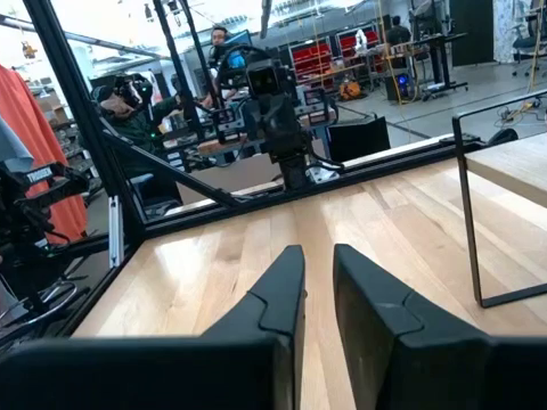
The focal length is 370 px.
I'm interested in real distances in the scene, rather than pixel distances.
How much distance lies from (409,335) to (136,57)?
4528 mm

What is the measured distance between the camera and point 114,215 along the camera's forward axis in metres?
0.74

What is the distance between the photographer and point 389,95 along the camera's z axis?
4.58m

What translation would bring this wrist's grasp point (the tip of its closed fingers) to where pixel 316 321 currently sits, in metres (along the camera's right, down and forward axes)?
(0.031, 0.102, 0.274)

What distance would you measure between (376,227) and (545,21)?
14.987 ft

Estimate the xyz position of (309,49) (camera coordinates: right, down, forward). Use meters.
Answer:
(0.418, -1.804, 4.286)

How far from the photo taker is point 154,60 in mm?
4071

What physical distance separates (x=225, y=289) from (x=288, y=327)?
1.488 ft

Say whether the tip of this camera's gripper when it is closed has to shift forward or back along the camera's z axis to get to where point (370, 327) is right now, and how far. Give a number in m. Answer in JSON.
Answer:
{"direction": "back", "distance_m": 0.034}

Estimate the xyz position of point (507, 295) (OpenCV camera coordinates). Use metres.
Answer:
(0.219, 0.085, 0.340)

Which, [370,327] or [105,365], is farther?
[370,327]

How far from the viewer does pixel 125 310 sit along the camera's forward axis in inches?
20.72

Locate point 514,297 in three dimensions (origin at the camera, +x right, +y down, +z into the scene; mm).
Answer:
(222, 86, 335)

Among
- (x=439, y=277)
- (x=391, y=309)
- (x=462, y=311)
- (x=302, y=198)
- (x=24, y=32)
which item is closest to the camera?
(x=391, y=309)

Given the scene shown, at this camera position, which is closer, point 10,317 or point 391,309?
point 391,309

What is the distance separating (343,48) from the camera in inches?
171.26

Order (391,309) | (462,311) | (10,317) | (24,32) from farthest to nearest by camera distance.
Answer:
(24,32) → (10,317) → (462,311) → (391,309)

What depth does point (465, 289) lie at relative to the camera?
0.36m

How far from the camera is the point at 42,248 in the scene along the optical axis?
2.758ft

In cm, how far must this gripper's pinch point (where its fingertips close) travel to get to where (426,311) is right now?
4.4

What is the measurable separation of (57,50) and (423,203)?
2.239 feet

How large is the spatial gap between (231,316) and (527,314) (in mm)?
343

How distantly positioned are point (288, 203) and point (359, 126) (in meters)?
2.35

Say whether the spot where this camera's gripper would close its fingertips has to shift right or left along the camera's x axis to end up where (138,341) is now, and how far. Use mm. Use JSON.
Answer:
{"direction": "left", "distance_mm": 26}

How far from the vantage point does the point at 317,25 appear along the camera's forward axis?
13.840 feet

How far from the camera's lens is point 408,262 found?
43.5 cm

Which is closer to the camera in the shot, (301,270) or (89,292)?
(301,270)
